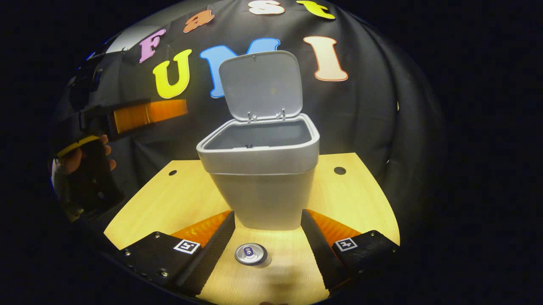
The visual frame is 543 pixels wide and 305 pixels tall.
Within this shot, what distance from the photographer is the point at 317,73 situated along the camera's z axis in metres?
0.44

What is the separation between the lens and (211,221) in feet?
0.36

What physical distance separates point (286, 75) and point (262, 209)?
34.6 centimetres

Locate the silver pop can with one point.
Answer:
(250, 253)

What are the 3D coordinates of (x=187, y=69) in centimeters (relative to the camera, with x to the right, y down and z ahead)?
(-39.9, -47.9, 43.6)

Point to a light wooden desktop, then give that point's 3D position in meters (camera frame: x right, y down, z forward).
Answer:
(169, 199), at (-0.425, 0.209, 0.433)

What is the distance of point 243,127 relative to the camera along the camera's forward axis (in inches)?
13.47

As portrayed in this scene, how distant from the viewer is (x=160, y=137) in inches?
24.41

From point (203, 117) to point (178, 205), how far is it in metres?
0.46

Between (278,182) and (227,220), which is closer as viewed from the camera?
(227,220)

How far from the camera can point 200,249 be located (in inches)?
2.45

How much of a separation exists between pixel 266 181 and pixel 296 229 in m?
0.23

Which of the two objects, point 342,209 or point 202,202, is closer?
point 342,209

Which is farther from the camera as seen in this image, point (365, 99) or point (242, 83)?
point (365, 99)

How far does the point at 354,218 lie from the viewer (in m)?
0.32

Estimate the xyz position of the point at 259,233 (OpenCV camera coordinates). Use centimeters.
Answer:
(-2.7, 24.4, 31.9)

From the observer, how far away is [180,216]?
1.189 feet

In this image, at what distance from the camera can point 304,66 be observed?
0.43 meters

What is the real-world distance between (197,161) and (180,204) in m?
0.35
